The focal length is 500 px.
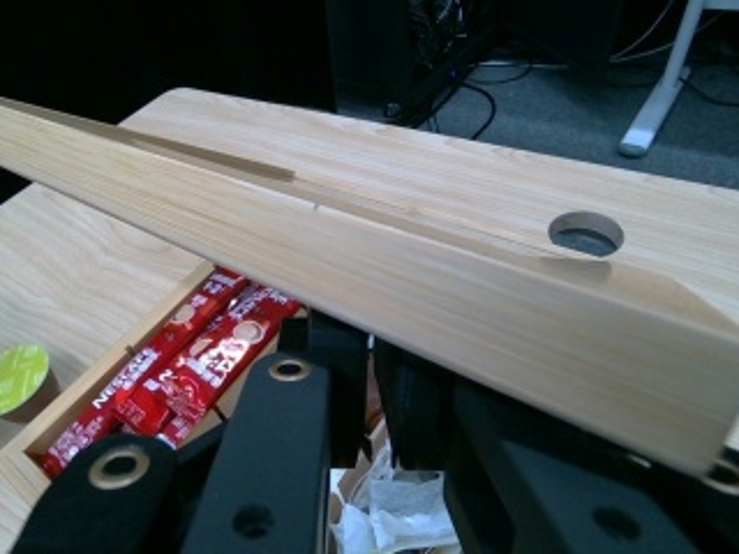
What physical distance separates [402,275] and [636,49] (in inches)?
81.74

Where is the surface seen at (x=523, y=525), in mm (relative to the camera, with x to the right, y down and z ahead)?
(16, 26, 54)

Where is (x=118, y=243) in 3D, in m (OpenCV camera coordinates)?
(-0.230, -0.031, 0.441)

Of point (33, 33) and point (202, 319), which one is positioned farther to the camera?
point (33, 33)

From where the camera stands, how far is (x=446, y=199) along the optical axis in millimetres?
427

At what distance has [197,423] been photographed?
0.224 metres

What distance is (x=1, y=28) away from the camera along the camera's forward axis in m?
0.792

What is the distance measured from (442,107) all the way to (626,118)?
0.559 m

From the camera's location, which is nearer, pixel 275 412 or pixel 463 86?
pixel 275 412

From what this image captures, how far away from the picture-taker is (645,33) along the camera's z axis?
5.706 feet

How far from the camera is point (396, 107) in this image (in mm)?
1687

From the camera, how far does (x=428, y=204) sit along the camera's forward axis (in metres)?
0.427

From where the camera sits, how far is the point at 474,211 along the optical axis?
1.359ft

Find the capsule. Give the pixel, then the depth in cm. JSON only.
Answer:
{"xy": [10, 379], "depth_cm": 30.3}

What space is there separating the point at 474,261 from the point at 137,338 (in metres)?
0.249

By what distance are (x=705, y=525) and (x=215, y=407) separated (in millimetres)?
210

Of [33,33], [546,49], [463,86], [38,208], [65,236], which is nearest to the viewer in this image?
[65,236]

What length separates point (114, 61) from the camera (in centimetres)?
96.2
